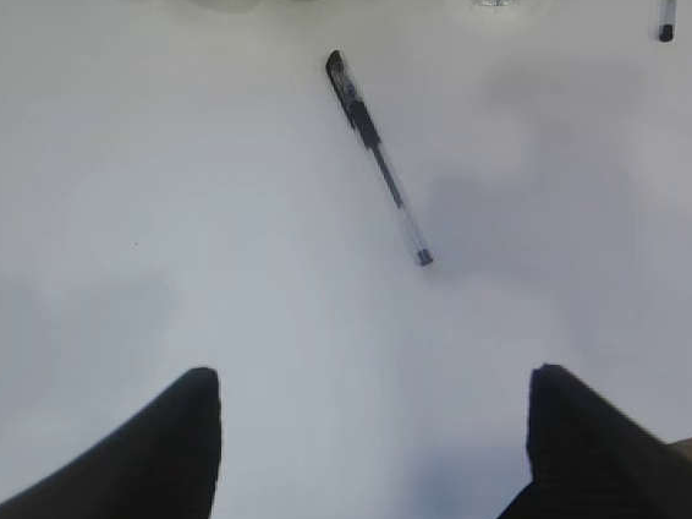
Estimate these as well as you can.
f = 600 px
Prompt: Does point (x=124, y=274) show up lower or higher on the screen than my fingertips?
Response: higher

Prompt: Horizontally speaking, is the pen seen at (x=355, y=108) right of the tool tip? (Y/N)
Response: N

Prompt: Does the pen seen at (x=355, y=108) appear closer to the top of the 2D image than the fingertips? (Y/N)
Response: Y

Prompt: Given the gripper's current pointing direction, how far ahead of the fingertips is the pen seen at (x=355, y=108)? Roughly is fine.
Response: 11 in

